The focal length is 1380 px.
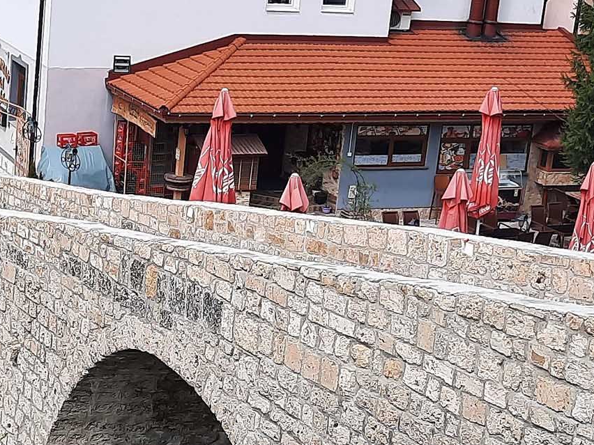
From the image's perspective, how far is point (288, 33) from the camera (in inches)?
847

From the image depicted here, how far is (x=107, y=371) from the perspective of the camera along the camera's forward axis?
11.0 meters

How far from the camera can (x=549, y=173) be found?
21595 millimetres

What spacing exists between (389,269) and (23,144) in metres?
11.0

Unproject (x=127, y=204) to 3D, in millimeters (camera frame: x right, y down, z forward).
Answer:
(-1666, -178, 13392)

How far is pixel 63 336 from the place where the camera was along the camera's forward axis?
1125 centimetres

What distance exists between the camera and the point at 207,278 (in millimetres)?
9338

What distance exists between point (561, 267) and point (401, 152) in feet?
37.0

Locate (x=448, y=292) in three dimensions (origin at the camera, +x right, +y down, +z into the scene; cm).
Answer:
(79, 37, 741)

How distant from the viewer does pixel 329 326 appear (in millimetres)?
8283

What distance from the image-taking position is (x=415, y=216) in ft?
68.4

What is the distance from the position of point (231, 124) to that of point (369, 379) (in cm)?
1055

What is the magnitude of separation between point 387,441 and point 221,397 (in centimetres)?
167

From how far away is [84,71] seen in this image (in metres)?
20.1

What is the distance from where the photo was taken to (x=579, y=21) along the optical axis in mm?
23200

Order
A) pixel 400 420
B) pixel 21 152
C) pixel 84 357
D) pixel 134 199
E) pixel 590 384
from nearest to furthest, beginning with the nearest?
pixel 590 384 → pixel 400 420 → pixel 84 357 → pixel 134 199 → pixel 21 152

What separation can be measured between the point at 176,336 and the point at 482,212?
22.7 feet

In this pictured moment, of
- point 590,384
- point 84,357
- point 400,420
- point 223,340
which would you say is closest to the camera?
point 590,384

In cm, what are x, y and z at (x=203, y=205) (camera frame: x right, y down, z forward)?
(-84, -16, 1224)

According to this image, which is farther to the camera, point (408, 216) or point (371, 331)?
point (408, 216)

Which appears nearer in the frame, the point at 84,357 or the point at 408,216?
the point at 84,357

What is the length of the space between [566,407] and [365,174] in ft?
45.1

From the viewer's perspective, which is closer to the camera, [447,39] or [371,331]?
[371,331]
